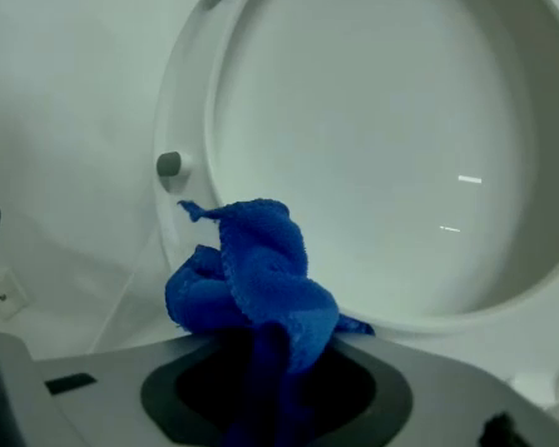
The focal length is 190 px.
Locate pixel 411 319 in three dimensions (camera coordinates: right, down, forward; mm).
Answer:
(77, 56, 90)

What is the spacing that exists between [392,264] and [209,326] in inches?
4.06

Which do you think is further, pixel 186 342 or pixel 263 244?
pixel 263 244

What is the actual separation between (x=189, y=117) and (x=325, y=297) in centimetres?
16.8

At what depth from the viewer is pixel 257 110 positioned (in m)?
0.122

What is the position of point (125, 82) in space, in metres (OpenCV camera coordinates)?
(-0.269, -0.254, 0.234)

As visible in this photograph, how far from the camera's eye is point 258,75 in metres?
0.113

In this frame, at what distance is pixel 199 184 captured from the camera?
0.147 metres

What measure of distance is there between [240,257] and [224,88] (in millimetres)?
126

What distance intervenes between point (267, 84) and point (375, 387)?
16.6 centimetres

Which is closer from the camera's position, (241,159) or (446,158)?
(446,158)

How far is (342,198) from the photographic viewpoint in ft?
0.350

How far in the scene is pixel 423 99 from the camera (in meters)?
0.076

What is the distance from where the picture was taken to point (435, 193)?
0.265ft

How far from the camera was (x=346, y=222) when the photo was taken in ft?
0.351

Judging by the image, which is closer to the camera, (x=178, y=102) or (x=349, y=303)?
(x=349, y=303)

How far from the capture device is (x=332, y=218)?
0.110 metres

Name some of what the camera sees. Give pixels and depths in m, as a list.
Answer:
- toilet seat (184, 100): 0.138 m
- blue cloth (248, 268): 0.092 m
- lid (411, 114): 0.080 m
